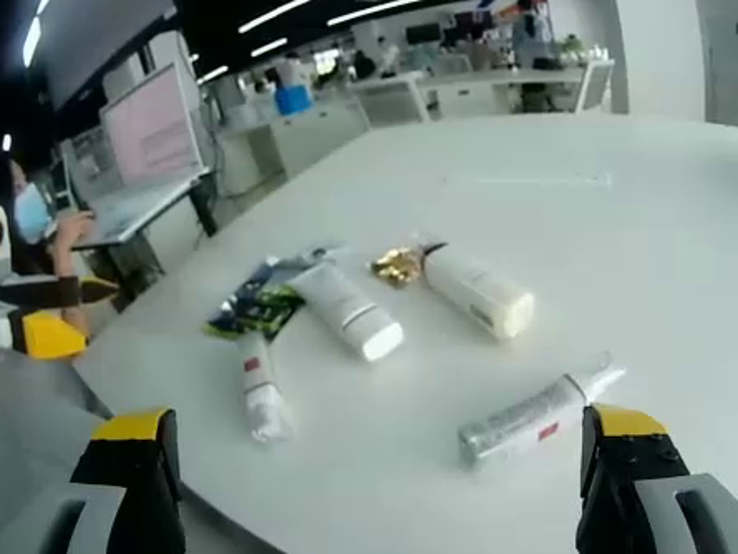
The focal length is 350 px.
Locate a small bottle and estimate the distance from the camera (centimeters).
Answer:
(262, 390), 26.6 centimeters

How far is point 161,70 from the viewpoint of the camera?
53.1 centimetres

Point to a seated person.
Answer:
(33, 216)

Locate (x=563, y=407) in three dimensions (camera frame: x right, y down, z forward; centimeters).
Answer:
(12.0, 8.3, 18.5)

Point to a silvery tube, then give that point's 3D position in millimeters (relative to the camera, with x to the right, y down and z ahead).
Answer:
(529, 418), at (97, 88, 186)

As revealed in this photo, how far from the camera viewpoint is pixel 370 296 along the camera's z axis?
1.263ft

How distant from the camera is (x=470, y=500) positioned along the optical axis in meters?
0.18

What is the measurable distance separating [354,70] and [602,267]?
211.64 inches

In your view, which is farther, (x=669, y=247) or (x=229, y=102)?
(x=229, y=102)

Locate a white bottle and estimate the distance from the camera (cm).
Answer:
(478, 291), 28.8 cm

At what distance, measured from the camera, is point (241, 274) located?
51.2cm

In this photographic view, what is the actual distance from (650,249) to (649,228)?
55 millimetres

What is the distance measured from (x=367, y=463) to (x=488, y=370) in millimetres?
117

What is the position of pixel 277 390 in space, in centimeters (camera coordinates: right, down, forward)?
(-7.6, 9.5, 27.5)

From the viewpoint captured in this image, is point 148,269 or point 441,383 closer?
point 441,383

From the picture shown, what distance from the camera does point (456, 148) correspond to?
2.539ft

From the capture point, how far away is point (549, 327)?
0.905ft

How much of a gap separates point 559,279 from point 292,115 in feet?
9.64

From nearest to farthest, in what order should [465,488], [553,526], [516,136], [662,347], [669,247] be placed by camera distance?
1. [553,526]
2. [465,488]
3. [662,347]
4. [669,247]
5. [516,136]

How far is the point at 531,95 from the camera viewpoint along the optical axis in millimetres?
2970

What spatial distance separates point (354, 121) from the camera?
245.6 centimetres
